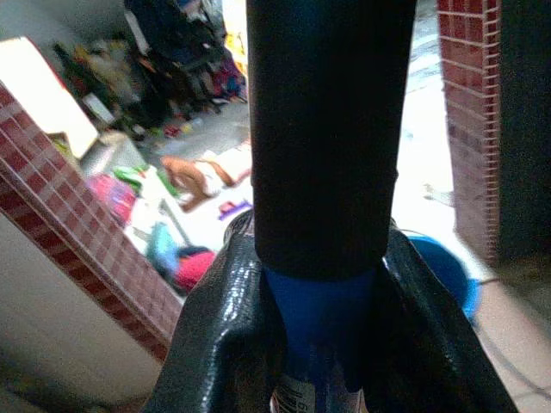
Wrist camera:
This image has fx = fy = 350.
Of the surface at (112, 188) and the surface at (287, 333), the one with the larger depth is the surface at (112, 188).
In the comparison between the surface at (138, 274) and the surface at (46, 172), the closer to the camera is the surface at (46, 172).
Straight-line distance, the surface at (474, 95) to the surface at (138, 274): 889 mm.
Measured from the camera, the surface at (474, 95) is 725 mm away.
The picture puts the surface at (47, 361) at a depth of 922 mm.
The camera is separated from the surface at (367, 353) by 68 mm.
